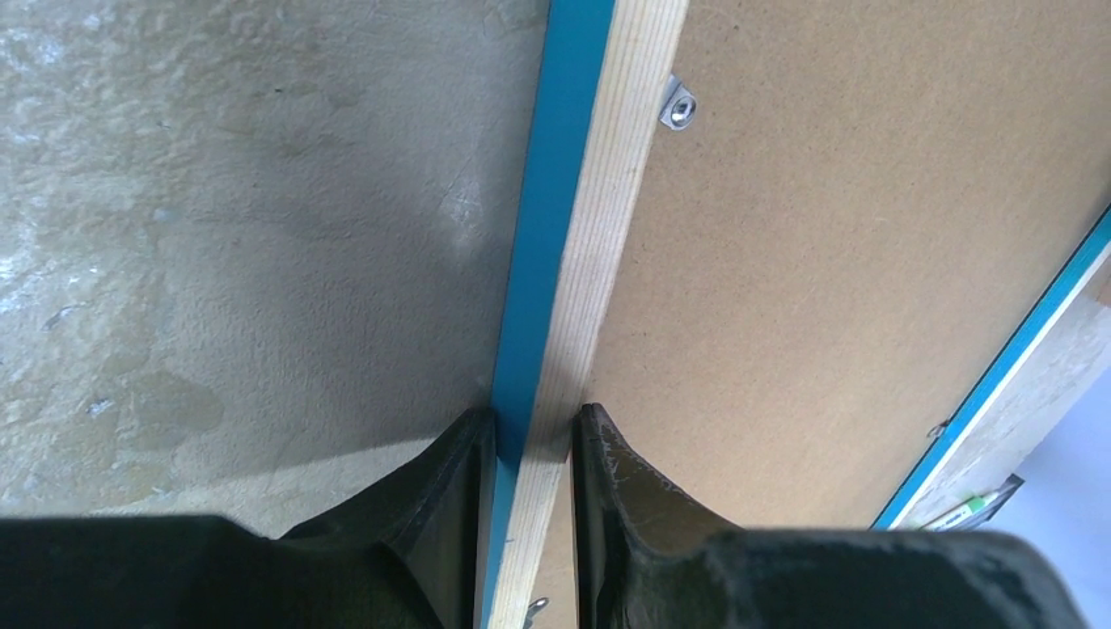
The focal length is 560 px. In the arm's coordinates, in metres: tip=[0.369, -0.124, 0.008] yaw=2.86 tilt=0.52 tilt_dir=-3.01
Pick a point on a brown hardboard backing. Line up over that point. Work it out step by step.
Brown hardboard backing: at (877, 193)
Going straight down, the gripper lands at: (534, 415)
Gap right in the picture: about 0.114 m
Gap up in the picture: about 0.041 m
Picture right, in the arm's axes = (cos(yaw), sin(yaw)) = (cos(2.86), sin(2.86)) = (-0.961, 0.278)
Picture up, in the arm's axes = (-sin(yaw), cos(yaw)) = (-0.278, -0.961)
Move = gap right * picture right + gap up * picture up = 0.114 * (-0.961, 0.278) + 0.041 * (-0.278, -0.961) = (-0.121, -0.008) m
New position = tip + move = (0.369, -0.124) + (-0.121, -0.008) = (0.248, -0.132) m
Distance to move = sqrt((-0.121)^2 + (-0.008)^2) = 0.121 m
Lined up already (within 0.02 m)? 0.121 >= 0.02, so no
